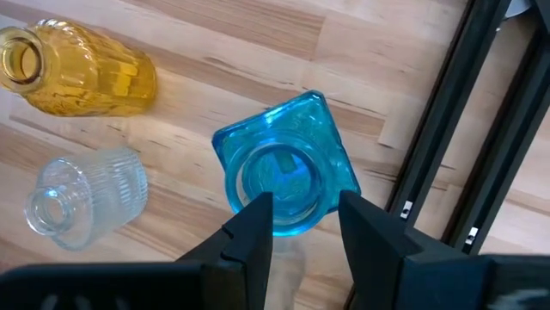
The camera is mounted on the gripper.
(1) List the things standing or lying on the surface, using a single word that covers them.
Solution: Glassware
(2) sideways move needed to align with the square teal vase seen at column 288, row 164?
Solution: Left by 0.007 m
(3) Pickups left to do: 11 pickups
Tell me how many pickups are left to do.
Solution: 11 pickups
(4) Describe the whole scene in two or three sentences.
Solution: Several glass vessels, including a teal one, an amber one and clear ones, are on a light wooden surface with a striped grain. Two black rails run diagonally along the right side. Black gripper fingers reach in from the bottom edge.
(5) How far past the fingertips, in the pointing direction, is the amber vase seen at column 82, row 73?
Solution: 0.076 m
(6) Distance and direction, both horizontal and vertical, from the gripper's aim to the amber vase seen at column 82, row 73?
Solution: Left by 0.130 m, up by 0.043 m
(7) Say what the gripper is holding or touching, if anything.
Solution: It doesn't clearly hold anything, though its open fingertips are right by the teal glass vessel.
(8) how much up/down does the arm need to go, in the gripper's frame, to face the square teal vase seen at column 288, row 164 straight on
Solution: Up by 0.009 m
